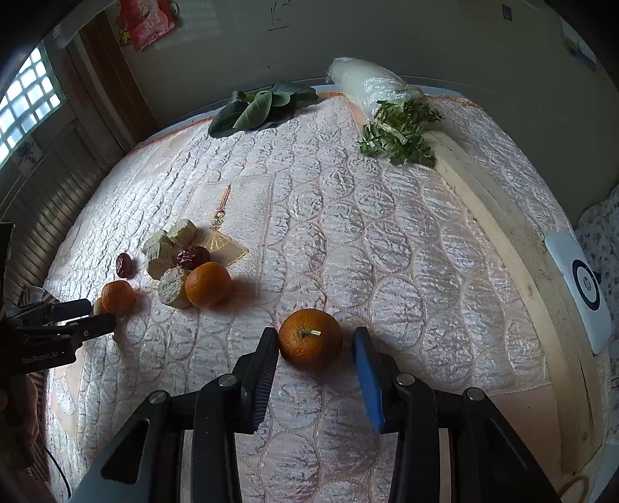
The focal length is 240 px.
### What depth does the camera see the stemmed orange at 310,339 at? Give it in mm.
Its depth is about 106 millimeters.

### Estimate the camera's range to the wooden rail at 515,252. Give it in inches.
The camera is 4.3 inches from the wooden rail at 515,252.

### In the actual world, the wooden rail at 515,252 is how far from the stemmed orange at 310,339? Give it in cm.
Straight line: 13.6 centimeters.

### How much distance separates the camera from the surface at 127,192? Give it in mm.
Estimated at 297 millimeters.

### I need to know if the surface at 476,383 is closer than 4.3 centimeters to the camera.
no

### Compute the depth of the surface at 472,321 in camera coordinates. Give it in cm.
It's 11.3 centimeters away.

